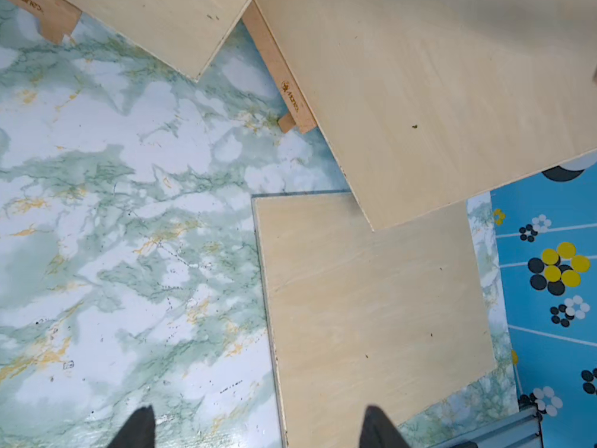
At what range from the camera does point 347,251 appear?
1.847 ft

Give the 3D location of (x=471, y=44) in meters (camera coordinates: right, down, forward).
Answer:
(0.170, -0.169, 0.415)

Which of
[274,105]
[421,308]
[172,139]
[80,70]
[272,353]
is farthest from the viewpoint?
[421,308]

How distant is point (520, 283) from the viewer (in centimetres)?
83.7

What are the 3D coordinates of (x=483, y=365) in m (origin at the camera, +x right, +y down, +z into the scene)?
(0.307, 0.223, 0.733)

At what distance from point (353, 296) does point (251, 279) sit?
0.535 feet

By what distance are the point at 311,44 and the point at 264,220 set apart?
0.20 metres

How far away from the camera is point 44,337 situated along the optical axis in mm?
321

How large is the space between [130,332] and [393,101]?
1.167 feet

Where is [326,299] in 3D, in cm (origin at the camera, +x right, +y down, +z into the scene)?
(3.3, 8.9, 52.6)

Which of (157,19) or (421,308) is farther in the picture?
(421,308)

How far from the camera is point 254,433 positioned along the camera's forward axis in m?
0.44

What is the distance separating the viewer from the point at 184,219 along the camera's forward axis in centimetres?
41.7

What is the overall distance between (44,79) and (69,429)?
0.29 meters

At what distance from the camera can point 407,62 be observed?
0.43m

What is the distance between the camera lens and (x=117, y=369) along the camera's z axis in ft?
1.17

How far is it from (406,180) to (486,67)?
13.4 cm

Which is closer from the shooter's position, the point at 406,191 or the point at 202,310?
the point at 202,310

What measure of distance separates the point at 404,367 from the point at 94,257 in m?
0.45

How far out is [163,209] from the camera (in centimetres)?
40.2

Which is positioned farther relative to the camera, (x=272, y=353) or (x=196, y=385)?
(x=272, y=353)

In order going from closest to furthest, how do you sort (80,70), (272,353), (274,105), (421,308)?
(80,70) < (272,353) < (274,105) < (421,308)

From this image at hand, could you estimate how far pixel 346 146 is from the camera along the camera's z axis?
1.607ft
